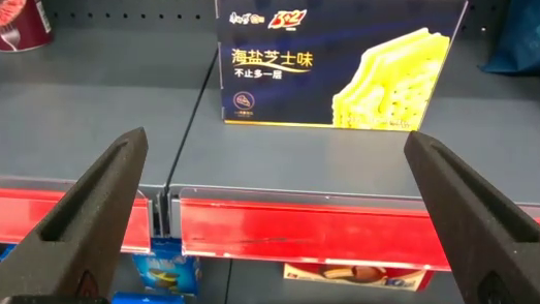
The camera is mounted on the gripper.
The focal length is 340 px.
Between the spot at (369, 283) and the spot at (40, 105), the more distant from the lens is the spot at (369, 283).
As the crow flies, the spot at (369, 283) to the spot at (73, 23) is 0.651m.
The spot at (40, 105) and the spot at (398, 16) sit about 0.314m from each other.
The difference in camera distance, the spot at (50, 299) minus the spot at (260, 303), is -0.553m.
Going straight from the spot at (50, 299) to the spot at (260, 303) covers 0.607m.
